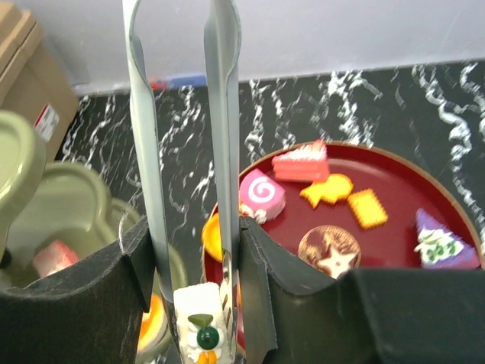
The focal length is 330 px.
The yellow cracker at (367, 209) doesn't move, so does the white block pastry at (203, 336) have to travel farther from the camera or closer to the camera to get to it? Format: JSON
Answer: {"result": "farther"}
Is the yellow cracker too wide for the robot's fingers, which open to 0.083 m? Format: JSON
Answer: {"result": false}
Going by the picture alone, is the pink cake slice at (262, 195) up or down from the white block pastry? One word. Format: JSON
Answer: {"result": "up"}
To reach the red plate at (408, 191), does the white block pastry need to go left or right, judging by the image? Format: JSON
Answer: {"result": "right"}
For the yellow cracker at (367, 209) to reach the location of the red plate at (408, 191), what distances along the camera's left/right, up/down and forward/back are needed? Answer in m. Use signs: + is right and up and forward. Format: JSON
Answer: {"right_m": 0.057, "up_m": 0.021, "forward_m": 0.012}
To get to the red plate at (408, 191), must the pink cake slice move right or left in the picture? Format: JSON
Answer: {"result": "right"}
